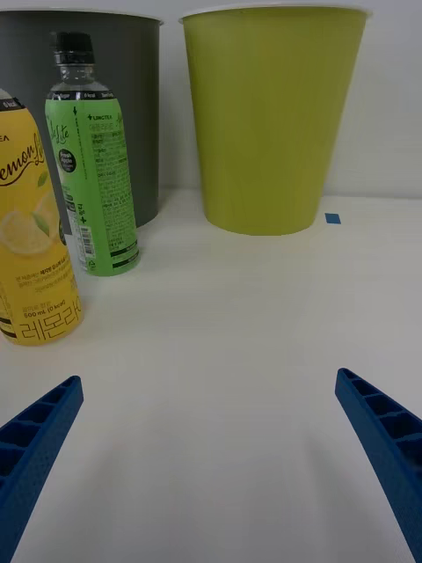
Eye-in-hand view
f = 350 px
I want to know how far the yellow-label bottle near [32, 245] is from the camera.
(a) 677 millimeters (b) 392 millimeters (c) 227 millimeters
(c) 227 millimeters
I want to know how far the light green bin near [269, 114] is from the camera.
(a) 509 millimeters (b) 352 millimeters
(b) 352 millimeters
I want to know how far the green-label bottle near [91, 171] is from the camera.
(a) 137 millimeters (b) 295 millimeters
(b) 295 millimeters
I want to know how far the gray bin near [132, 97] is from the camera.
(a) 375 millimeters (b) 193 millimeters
(a) 375 millimeters
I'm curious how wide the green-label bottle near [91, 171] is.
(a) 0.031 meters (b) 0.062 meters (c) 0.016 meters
(b) 0.062 meters
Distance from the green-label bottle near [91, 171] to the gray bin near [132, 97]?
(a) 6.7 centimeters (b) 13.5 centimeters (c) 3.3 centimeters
(b) 13.5 centimeters
